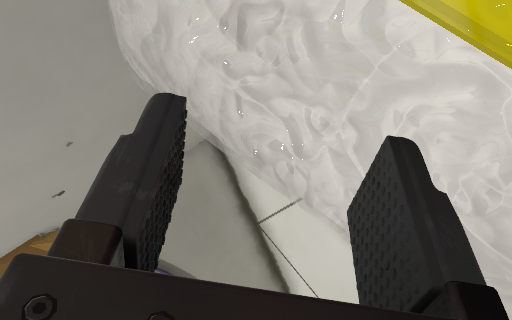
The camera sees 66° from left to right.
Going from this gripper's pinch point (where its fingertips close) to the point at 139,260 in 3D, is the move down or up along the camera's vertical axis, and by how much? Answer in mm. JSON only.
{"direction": "down", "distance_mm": 22}

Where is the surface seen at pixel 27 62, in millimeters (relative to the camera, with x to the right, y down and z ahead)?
(-142, -60, 243)

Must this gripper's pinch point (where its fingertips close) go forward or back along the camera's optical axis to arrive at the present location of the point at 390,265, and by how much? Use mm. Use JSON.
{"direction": "back", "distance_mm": 28}

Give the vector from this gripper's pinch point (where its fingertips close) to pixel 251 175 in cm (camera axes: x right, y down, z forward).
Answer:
(-1.4, 2.4, 48.5)

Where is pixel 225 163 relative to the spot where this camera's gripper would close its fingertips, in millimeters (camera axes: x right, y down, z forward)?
(-56, 6, 501)

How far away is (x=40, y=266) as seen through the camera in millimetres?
63

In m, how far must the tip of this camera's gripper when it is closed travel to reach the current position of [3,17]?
0.18

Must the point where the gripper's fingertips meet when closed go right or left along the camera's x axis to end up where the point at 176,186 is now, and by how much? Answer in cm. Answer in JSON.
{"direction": "left", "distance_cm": 3.3}

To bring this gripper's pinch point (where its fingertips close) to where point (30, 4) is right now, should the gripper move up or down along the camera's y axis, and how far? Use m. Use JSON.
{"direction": "up", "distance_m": 0.086}

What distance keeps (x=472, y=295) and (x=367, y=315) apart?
0.03 metres

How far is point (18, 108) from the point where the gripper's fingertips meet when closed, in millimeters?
215

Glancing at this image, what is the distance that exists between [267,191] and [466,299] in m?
0.53

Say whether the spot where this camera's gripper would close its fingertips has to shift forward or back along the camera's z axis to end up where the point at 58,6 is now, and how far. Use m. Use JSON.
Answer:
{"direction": "forward", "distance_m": 0.102}

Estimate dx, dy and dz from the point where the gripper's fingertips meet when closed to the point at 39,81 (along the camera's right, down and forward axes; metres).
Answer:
(-0.151, -0.052, 0.130)

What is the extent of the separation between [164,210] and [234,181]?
534 mm

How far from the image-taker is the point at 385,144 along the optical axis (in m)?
0.12

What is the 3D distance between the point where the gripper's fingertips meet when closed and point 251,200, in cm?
52.0

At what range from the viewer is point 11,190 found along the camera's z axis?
0.32 meters

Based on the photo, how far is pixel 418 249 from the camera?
90 mm

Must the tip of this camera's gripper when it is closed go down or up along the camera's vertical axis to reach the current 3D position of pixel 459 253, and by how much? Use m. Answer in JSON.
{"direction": "down", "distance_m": 0.021}
